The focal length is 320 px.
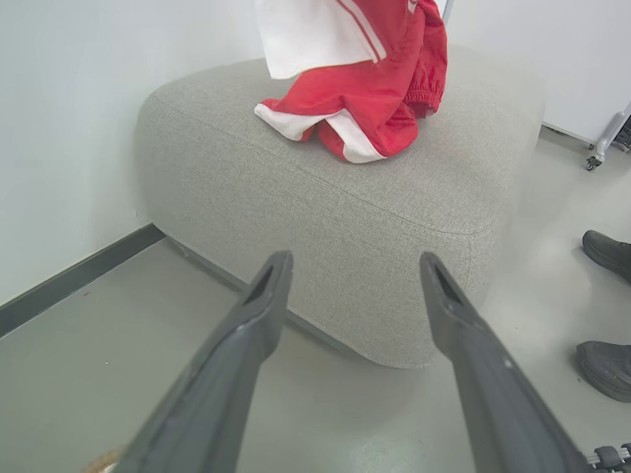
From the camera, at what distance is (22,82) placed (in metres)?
0.423

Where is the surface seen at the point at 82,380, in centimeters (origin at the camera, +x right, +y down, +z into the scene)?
(-34.8, 21.5, 49.6)

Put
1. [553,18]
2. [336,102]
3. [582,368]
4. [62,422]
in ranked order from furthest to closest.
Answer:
[553,18]
[582,368]
[62,422]
[336,102]

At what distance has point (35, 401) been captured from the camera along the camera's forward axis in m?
0.465

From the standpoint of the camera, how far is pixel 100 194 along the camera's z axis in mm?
580

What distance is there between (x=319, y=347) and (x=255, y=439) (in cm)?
17.7

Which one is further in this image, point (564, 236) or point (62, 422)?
point (564, 236)

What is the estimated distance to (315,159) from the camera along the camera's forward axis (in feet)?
1.286

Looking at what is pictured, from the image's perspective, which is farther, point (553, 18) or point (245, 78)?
point (553, 18)

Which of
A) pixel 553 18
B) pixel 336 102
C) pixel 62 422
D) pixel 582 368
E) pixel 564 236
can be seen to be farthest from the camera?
pixel 553 18

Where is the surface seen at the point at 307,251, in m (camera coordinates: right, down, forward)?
(-0.008, 0.020, 0.411)

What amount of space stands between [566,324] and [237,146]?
29.78 inches

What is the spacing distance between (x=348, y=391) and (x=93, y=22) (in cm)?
65.5

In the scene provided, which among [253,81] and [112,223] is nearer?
[253,81]

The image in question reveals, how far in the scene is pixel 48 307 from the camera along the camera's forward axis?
22.68 inches

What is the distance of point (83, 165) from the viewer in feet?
1.758

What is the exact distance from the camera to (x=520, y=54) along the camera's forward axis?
4.391ft

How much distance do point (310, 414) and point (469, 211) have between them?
387 millimetres

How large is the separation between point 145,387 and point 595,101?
74.44 inches

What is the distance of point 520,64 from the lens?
1357 millimetres

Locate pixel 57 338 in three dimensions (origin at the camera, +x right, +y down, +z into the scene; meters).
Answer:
(-0.413, 0.164, 0.538)

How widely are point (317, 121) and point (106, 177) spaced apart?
0.413m

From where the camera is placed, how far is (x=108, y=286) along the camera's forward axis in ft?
2.042
